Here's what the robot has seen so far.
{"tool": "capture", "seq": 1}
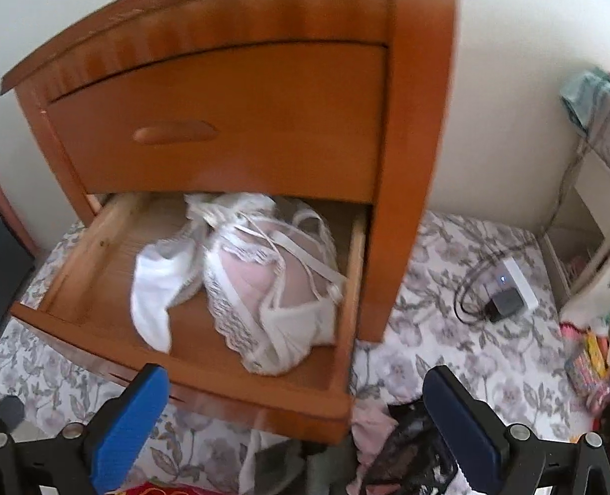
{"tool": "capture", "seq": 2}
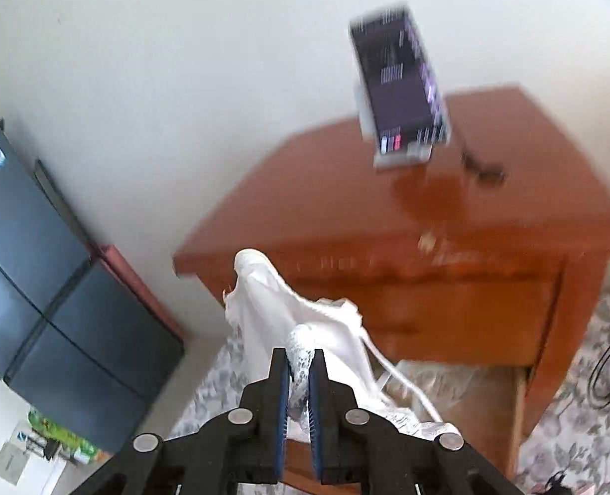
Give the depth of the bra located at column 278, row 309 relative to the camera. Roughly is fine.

13 cm

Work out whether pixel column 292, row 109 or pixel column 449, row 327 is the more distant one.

Pixel column 292, row 109

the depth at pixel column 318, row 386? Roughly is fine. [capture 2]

9 cm

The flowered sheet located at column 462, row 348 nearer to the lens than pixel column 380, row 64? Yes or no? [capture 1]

No

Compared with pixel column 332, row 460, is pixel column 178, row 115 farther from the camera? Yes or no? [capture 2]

Yes

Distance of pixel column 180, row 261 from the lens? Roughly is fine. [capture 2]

40 cm

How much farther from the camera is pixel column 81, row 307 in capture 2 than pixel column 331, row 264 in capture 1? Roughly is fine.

90 cm

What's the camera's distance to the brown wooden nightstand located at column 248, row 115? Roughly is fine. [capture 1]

24 cm

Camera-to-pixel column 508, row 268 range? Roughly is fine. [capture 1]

49 cm

